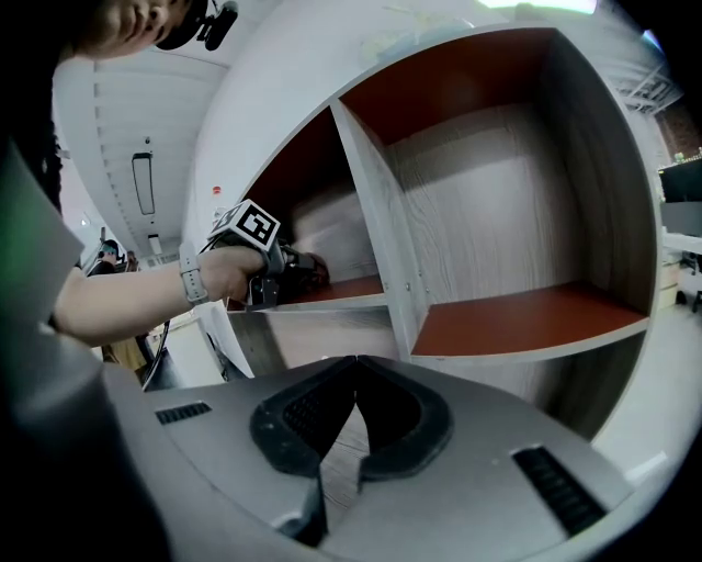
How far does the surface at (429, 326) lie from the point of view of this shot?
I'd estimate 18.9 centimeters.
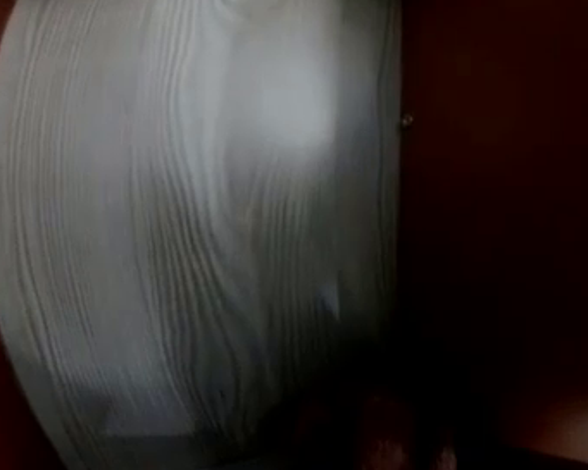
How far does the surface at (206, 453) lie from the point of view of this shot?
I'd estimate 11.7 centimeters.
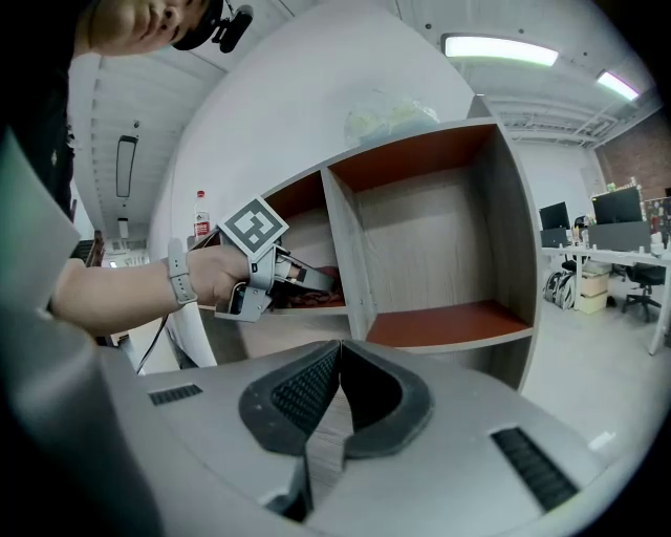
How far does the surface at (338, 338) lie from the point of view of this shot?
I'd estimate 39.0 centimeters.
